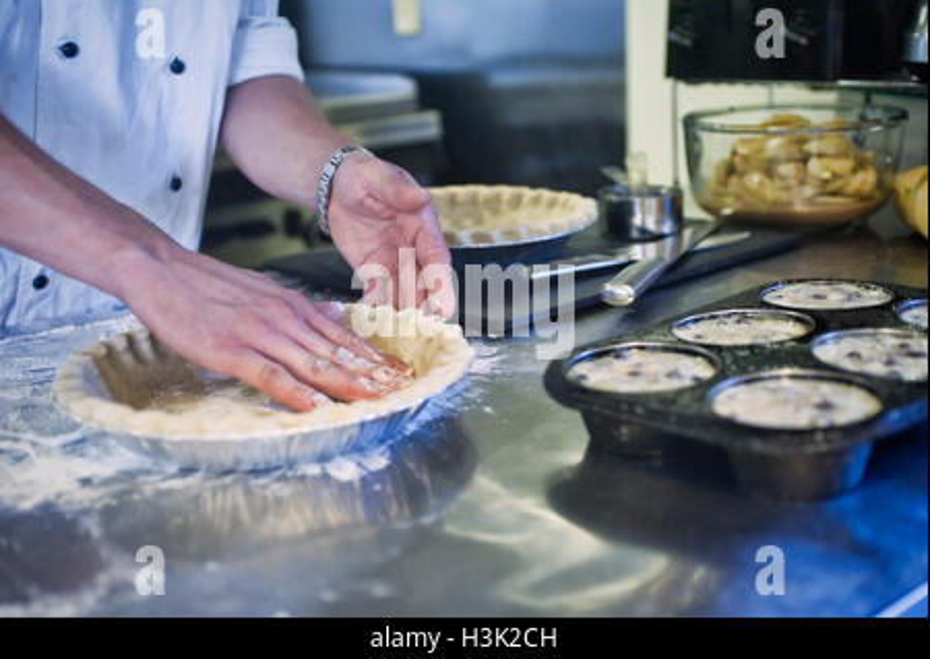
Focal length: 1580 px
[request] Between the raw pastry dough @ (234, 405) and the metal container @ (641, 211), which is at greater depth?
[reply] Looks like the metal container.
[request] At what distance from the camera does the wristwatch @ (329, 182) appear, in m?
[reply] The depth is 1.265 metres.
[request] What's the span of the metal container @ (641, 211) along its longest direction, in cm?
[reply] Roughly 7.6 centimetres at its longest.
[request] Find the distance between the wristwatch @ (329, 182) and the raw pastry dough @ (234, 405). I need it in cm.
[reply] It comes to 27.7 centimetres.
